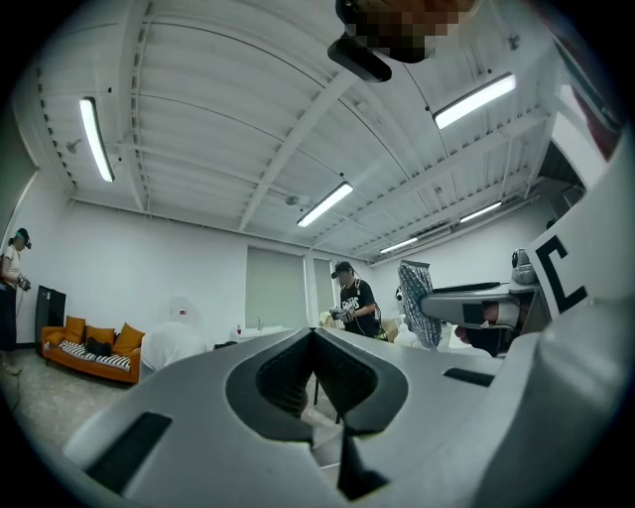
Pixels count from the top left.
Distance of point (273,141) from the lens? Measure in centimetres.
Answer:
136.0
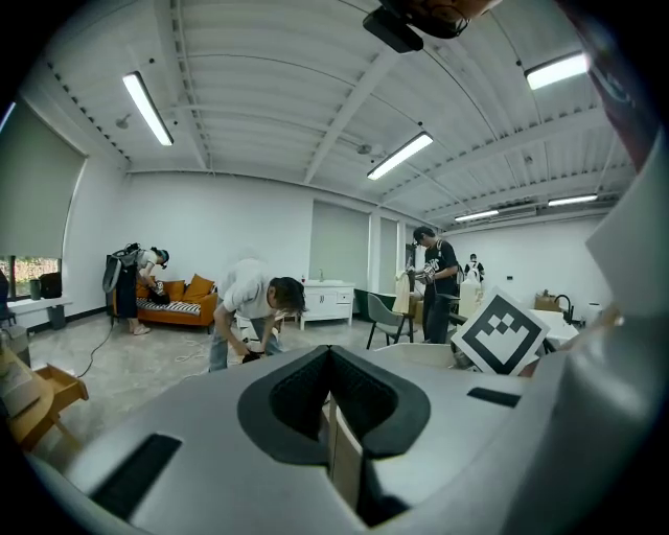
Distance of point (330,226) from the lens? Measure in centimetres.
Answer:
318.2
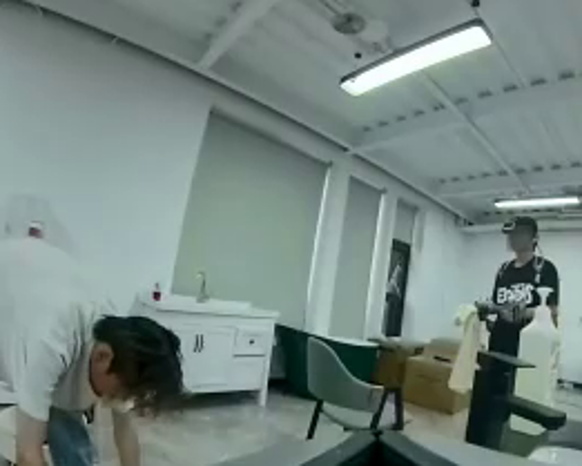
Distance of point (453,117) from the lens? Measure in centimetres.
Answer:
269.4
